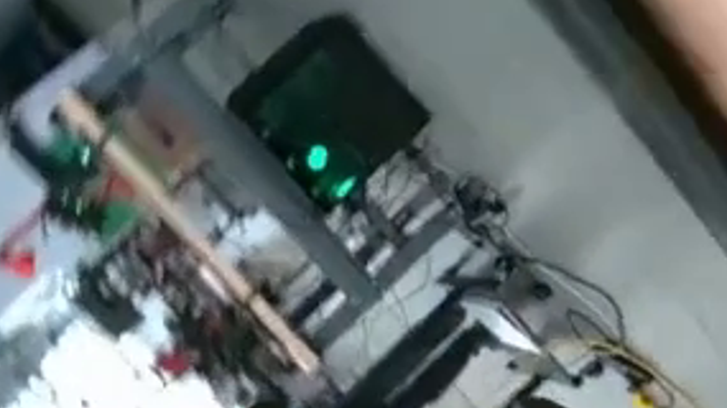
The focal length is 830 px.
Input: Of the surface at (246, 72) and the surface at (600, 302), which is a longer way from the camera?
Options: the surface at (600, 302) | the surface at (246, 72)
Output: the surface at (246, 72)
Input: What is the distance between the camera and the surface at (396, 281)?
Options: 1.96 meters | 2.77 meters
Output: 2.77 meters
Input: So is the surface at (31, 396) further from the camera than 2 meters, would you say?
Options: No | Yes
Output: Yes
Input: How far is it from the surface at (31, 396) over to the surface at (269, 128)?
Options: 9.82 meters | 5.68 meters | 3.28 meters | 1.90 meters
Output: 1.90 meters
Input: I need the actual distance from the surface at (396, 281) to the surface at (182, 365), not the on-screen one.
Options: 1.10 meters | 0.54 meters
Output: 1.10 meters
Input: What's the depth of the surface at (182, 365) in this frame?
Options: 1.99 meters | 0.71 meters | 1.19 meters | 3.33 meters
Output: 3.33 meters
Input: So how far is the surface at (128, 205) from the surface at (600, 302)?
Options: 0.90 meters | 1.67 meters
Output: 1.67 meters
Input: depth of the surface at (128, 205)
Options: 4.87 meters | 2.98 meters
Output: 2.98 meters
